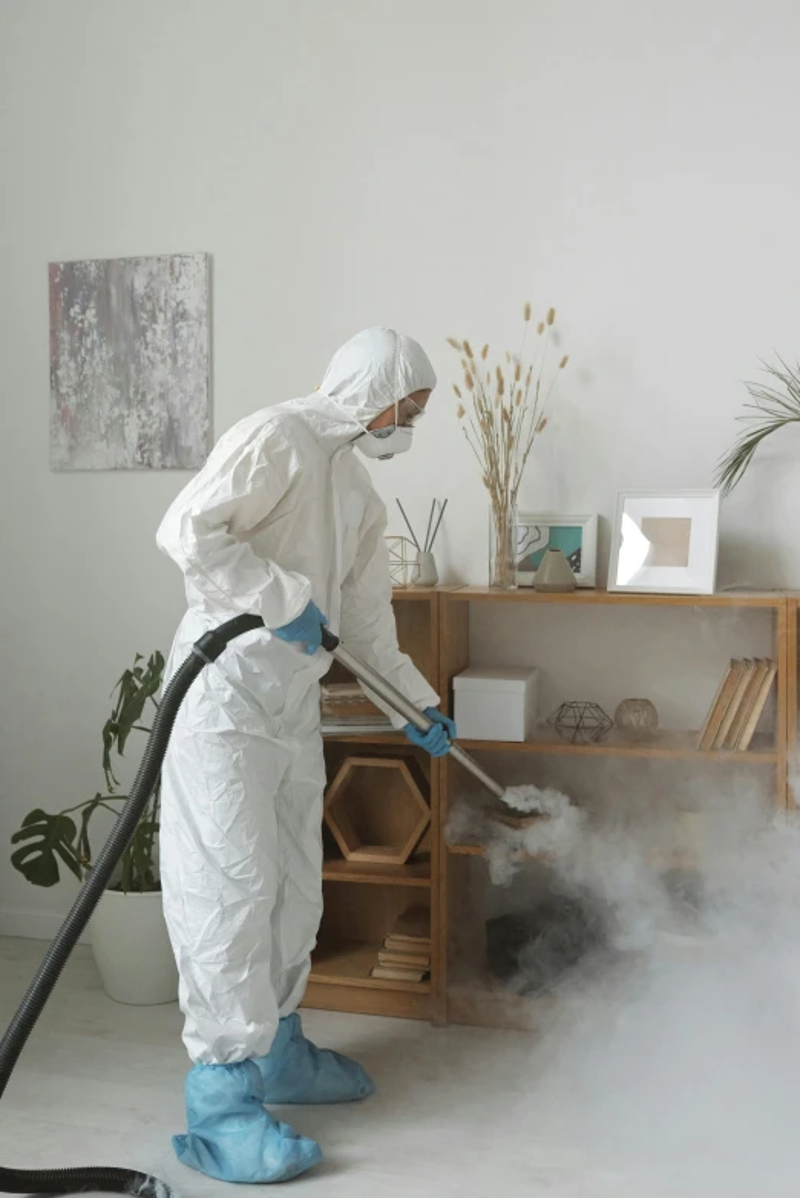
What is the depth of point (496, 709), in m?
2.568
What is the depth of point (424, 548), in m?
2.721
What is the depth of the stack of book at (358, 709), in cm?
264.3
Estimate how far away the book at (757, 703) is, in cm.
240.8
